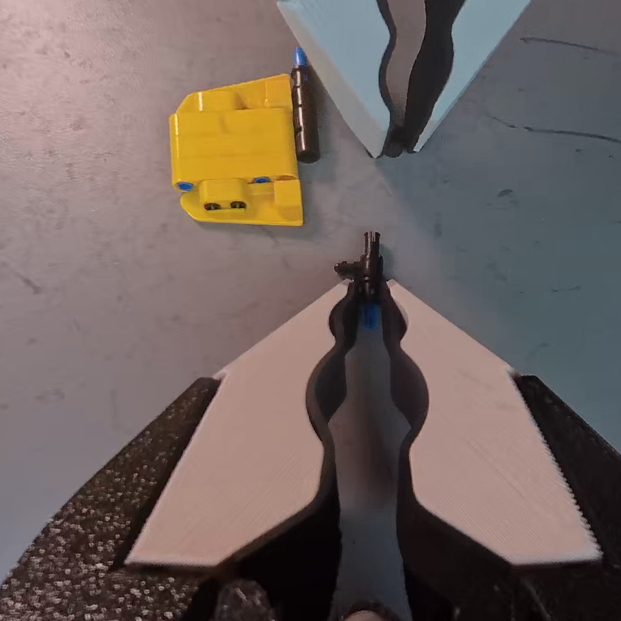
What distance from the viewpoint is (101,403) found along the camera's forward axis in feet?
0.494

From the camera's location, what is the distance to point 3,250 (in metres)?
0.164

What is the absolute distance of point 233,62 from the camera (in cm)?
17.6

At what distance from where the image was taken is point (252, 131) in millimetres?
161

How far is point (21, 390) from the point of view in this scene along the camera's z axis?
0.502ft

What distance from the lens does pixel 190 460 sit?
0.081 metres

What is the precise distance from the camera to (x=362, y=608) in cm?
13.0

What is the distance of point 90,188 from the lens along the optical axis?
0.550 ft

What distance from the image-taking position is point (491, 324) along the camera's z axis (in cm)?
14.8
